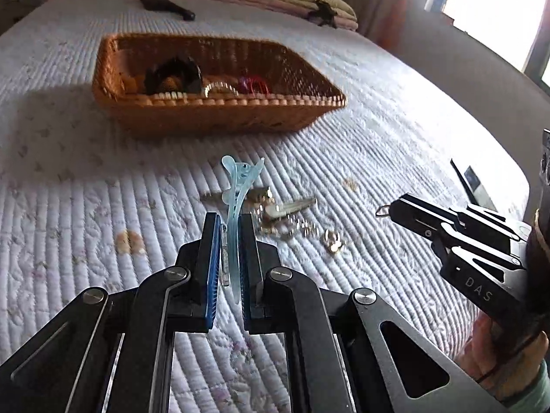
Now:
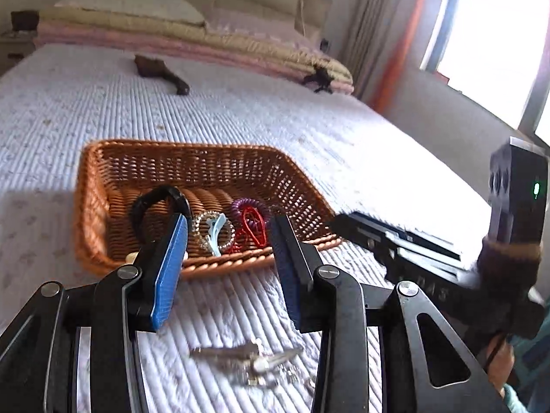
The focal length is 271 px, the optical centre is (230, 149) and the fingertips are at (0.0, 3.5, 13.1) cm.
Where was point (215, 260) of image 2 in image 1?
[222, 97]
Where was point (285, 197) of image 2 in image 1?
[289, 80]
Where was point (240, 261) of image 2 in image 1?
[246, 101]
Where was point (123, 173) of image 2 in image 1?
[137, 58]
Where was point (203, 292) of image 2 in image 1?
[213, 147]
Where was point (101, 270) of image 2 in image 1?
[115, 105]
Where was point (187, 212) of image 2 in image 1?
[198, 77]
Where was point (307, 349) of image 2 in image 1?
[319, 205]
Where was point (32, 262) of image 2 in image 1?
[50, 133]
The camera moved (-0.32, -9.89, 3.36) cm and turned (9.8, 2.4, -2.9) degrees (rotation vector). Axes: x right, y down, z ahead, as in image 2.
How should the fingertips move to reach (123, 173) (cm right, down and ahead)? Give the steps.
Match in image 1: (137, 58)
Lens distortion: too large to triangulate
Depth ≈ 32.9 cm
Right of the camera ≈ -13.8 cm
Down from the camera ≈ 3.0 cm
From the fingertips = (right, down, depth) - fingertips = (-13.8, 3.0, 32.9) - (0.0, 3.5, 13.1) = (-13.8, -0.5, 19.8) cm
Between the fingers? no
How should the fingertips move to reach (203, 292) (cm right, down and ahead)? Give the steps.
Match in image 1: (213, 147)
Lens distortion: too large to triangulate
Depth ≈ 24.7 cm
Right of the camera ≈ -2.8 cm
Down from the camera ≈ 14.5 cm
From the fingertips = (right, down, depth) - fingertips = (-2.8, 14.5, 24.7) - (0.0, 3.5, 13.1) = (-2.8, 11.0, 11.6) cm
Between the fingers? no
